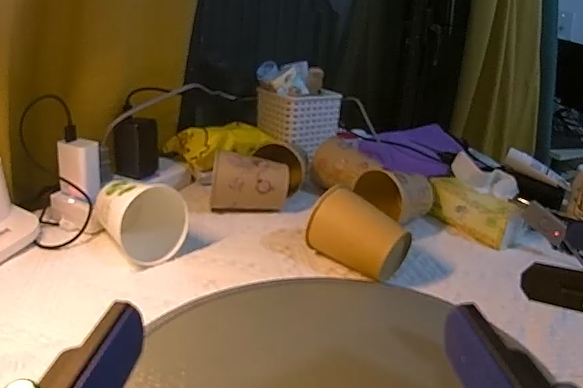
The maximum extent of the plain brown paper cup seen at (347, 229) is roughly 9.2 centimetres.
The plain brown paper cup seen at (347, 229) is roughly 5.7 centimetres across.
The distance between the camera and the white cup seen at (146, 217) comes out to 34.6 centimetres.
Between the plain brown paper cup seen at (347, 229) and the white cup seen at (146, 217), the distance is 17.6 centimetres.
